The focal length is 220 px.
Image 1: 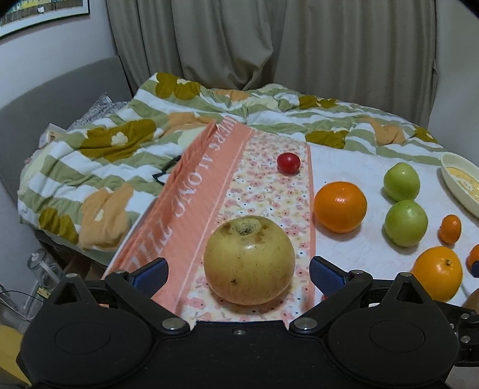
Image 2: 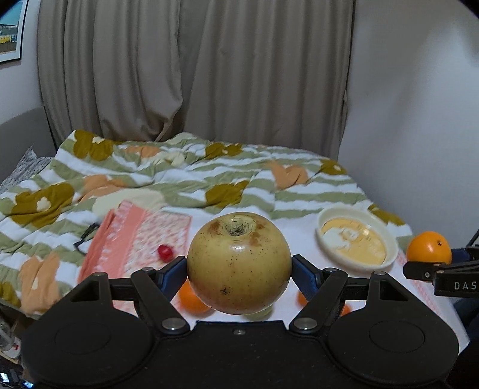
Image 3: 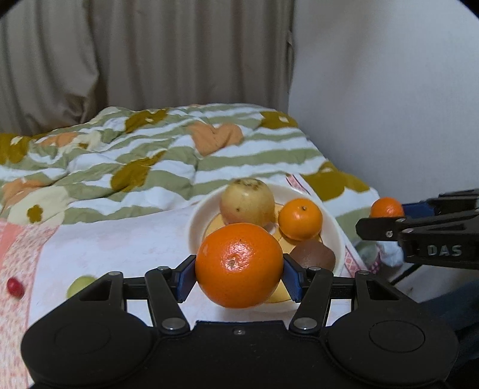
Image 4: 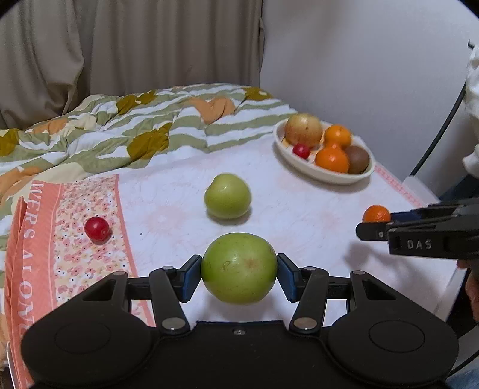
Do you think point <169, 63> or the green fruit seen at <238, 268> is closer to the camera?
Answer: the green fruit seen at <238, 268>
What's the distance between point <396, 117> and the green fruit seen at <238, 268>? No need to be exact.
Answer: 935 mm
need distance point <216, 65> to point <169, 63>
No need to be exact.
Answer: 346 mm
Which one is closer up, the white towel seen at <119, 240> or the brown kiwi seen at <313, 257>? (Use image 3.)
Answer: the brown kiwi
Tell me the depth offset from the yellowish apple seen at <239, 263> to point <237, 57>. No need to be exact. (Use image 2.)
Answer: 1041 mm
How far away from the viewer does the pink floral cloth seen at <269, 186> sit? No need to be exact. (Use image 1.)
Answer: 289 mm
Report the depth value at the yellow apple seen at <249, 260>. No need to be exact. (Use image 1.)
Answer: 145 mm
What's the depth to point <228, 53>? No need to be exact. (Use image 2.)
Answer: 1149 mm
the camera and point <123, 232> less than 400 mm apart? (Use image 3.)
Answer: yes
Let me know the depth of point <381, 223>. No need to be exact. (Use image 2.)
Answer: 462 mm
